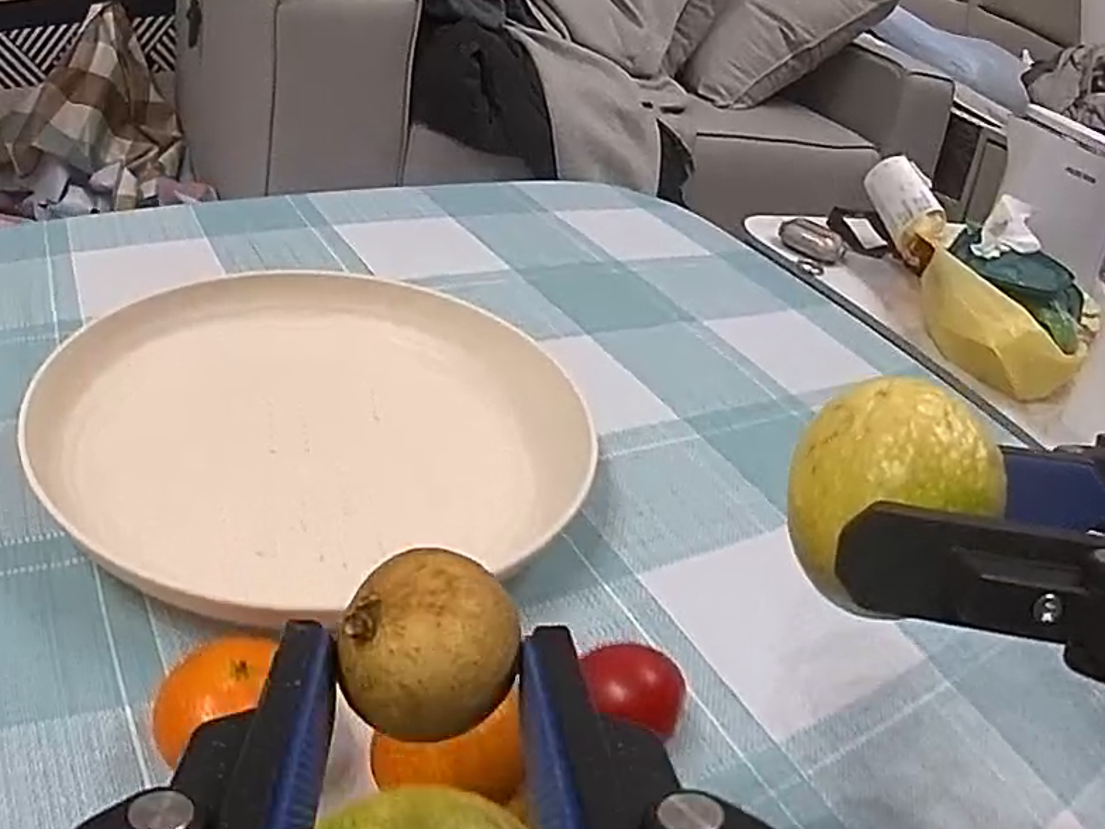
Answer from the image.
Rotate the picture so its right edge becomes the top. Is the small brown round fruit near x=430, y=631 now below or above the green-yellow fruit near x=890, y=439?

below

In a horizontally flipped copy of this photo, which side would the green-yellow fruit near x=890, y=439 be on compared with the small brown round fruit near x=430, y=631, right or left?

left

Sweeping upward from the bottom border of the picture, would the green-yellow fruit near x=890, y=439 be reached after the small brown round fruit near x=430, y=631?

yes

